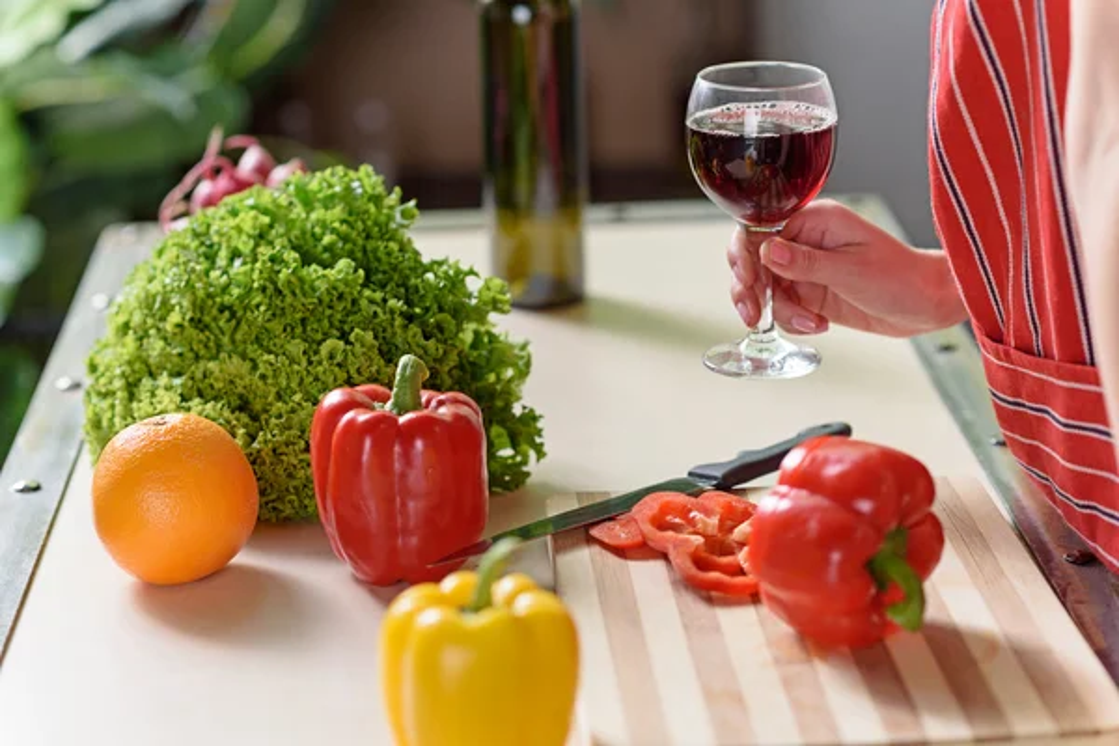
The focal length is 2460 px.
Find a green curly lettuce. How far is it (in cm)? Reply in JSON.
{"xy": [304, 327], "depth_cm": 126.8}
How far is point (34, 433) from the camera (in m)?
1.397
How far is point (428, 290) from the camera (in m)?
1.296
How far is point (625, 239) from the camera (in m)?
1.744
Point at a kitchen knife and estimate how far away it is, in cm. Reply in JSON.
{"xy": [687, 485], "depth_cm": 125.5}
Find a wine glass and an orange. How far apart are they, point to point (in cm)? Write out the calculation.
Wine glass: pixel (761, 178), depth ≈ 124.6 cm
Orange: pixel (174, 498), depth ≈ 118.8 cm
Gap across the image ≈ 33.0 cm
Depth gap = 124.6 - 118.8 = 5.8 cm
Straight-line distance = √(gap across the image² + depth gap²) = √(33.0² + 5.8²) = 33.5 cm
